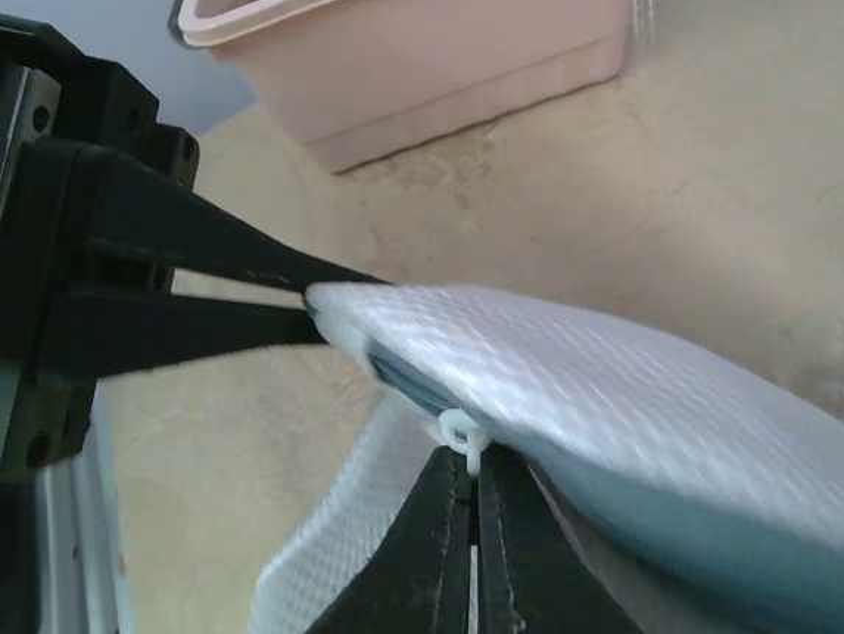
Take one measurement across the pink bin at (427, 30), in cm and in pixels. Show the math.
Real span ~ 27.4 cm
Edges: (209, 49), (625, 49)
Apparent span = 625 - 209 = 416 px
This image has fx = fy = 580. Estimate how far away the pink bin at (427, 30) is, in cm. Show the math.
Distance = focal length * real span / apparent span = 580 * 27.4 / 416 = 38.2 cm
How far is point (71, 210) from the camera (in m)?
0.118
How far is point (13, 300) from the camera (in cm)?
11.4
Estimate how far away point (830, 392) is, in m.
0.260
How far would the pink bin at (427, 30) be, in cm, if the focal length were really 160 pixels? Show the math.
Distance = focal length * real span / apparent span = 160 * 27.4 / 416 = 10.5 cm
